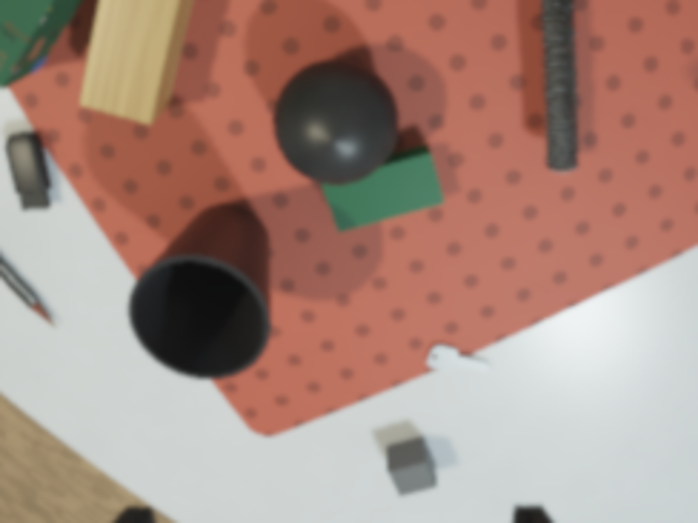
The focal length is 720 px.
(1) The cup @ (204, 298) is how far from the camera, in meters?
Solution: 0.429 meters
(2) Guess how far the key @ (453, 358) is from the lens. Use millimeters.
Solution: 476 millimeters
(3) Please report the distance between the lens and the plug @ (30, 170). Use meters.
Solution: 0.411 meters
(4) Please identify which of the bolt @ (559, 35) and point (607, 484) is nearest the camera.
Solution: the bolt @ (559, 35)
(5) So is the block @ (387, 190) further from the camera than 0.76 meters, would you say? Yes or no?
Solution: no
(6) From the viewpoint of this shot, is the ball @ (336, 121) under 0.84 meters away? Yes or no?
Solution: yes
